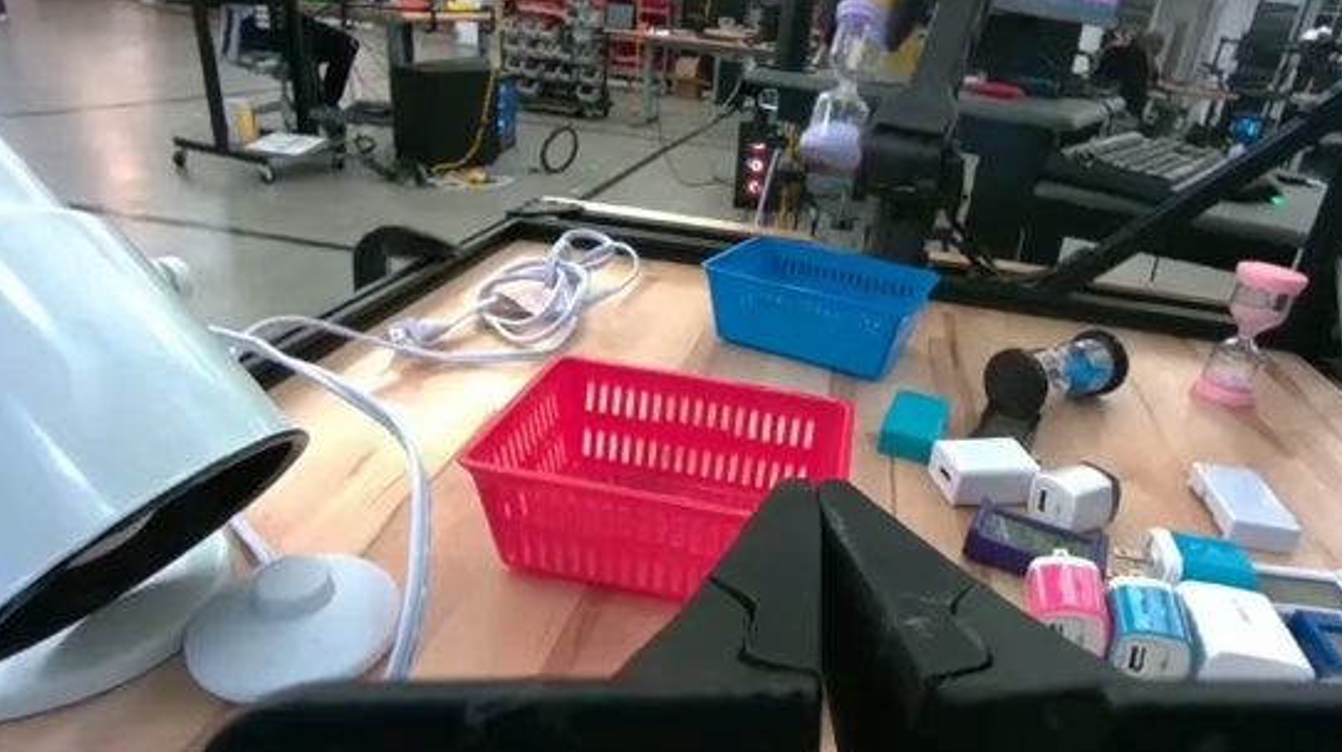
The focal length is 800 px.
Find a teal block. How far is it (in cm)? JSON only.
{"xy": [919, 411], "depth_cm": 48.4}
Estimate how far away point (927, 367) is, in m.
0.591
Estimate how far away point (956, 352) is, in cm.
62.2
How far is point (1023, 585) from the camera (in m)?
0.365
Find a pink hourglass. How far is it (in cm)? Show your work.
Position in the image: (1271, 285)
Opposite edges: (1224, 403), (1274, 266)
Apparent span = sqrt((1274 - 1224)^2 + (403 - 266)^2) = 146 px
Physical span ≈ 10.4 cm
Distance = focal length * physical span / apparent span = 800 * 10.4 / 146 = 57.0 cm
